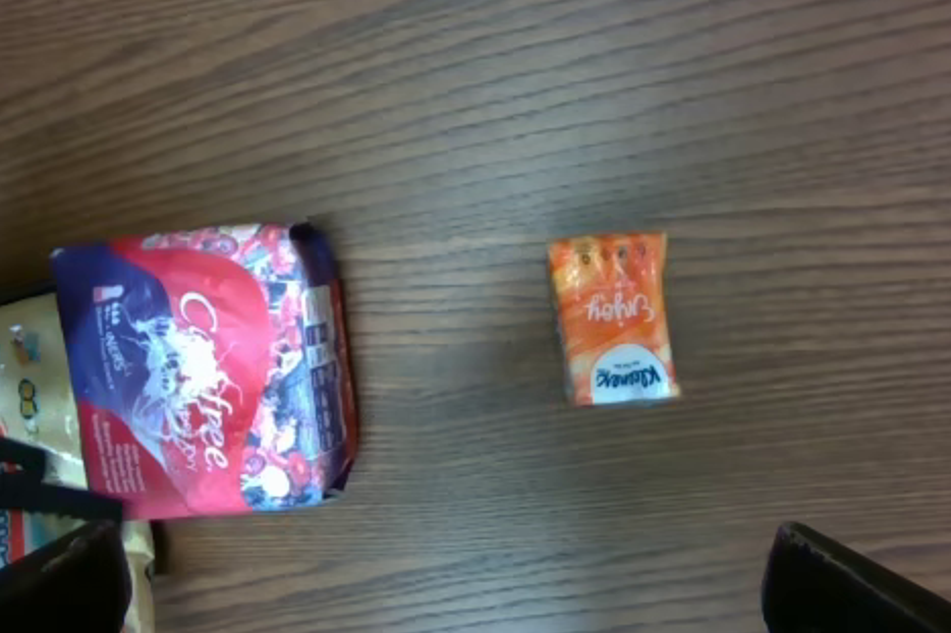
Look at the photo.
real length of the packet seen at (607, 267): 74 millimeters
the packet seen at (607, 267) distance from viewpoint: 289 millimeters
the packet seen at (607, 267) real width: 45 millimeters
